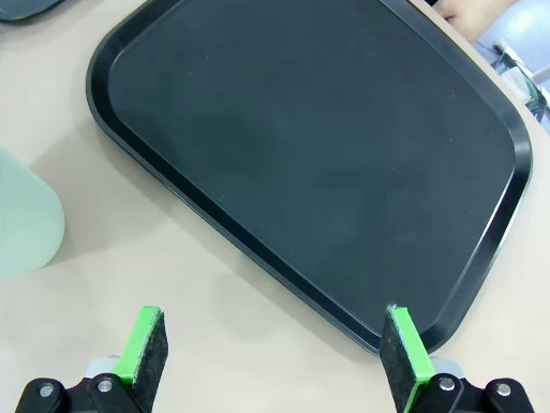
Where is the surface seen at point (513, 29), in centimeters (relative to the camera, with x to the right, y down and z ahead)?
(116.9, -86.3, 149.7)

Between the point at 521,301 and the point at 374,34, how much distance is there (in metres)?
0.28

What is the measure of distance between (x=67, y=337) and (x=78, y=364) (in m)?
0.02

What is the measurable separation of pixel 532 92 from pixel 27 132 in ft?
5.61

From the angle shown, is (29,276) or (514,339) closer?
(29,276)

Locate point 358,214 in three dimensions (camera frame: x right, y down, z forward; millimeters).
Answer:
(61, 6, 279)

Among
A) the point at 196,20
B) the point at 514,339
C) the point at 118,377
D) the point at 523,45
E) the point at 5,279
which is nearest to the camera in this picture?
the point at 118,377

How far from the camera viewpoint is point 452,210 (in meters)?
0.30

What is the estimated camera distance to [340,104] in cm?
28.8

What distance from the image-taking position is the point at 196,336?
248 mm

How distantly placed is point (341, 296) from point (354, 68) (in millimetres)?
180

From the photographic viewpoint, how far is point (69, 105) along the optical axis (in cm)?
24.9

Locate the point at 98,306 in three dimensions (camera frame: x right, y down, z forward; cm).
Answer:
(-12.0, 6.8, 23.7)

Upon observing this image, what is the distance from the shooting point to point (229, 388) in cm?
24.7

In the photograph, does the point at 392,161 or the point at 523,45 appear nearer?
the point at 392,161

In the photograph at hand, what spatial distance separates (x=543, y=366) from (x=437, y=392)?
1.121 ft

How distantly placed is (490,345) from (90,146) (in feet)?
1.20

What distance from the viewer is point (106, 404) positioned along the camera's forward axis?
0.08m

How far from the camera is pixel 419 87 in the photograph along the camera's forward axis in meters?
0.31

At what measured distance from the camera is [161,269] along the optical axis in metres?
0.25

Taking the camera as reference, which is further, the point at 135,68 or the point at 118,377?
the point at 135,68

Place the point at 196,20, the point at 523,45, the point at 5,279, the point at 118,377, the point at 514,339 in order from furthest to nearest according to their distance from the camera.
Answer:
1. the point at 523,45
2. the point at 514,339
3. the point at 196,20
4. the point at 5,279
5. the point at 118,377

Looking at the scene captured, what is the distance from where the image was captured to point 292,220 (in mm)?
268
